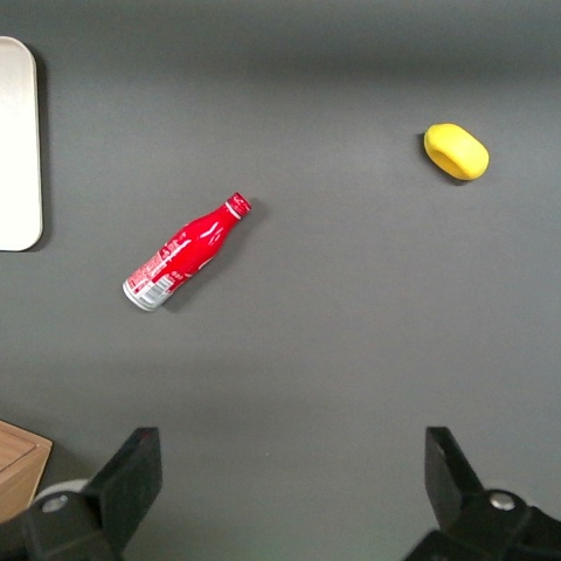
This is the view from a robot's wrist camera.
Prompt: How wide does the bottle measure?
Response: 50 mm.

Prompt: How long is the bottle, as best you can tell?
Response: 184 mm.

Prompt: Distance of the bottle from the lens?
Response: 540 mm.

